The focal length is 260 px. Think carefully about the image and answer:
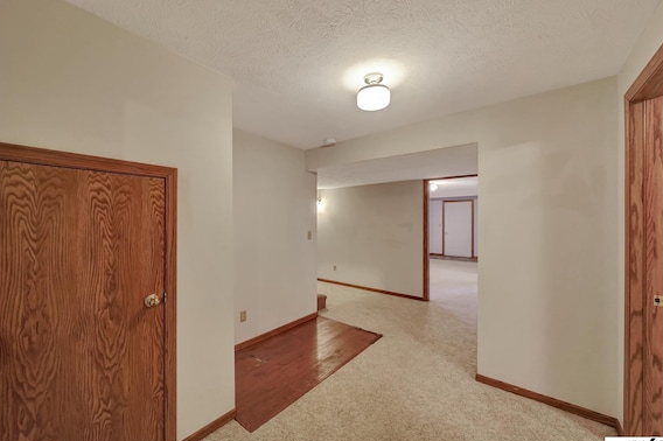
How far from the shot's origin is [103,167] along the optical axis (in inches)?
49.0

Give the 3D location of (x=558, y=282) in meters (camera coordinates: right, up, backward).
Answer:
(1.71, -0.46, -2.09)

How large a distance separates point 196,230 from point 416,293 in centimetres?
431

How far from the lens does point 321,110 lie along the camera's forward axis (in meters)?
2.36

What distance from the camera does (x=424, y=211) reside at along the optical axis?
4.98 m

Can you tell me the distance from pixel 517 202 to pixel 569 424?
159 centimetres

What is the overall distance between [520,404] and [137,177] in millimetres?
3126

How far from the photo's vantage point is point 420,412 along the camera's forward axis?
2038 millimetres

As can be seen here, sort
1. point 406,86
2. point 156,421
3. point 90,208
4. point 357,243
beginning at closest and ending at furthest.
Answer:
point 90,208
point 156,421
point 406,86
point 357,243

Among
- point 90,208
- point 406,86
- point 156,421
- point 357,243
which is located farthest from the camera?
point 357,243

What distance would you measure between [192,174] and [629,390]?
3028mm

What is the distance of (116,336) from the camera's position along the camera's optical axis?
1.33 metres

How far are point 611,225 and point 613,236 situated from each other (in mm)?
73

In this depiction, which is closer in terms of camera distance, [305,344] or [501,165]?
[501,165]

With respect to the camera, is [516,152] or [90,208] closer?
[90,208]

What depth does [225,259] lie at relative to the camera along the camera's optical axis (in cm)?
184

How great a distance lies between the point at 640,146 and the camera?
167cm

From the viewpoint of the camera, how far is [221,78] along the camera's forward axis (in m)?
1.76

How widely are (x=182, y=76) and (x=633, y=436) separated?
11.4 ft

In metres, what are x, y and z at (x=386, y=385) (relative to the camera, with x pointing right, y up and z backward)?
(0.47, -1.43, -2.35)

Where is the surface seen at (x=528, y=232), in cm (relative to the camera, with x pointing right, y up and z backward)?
(157, -9, -219)

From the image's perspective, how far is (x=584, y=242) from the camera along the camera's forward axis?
2001 mm

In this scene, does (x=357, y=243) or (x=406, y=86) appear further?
(x=357, y=243)
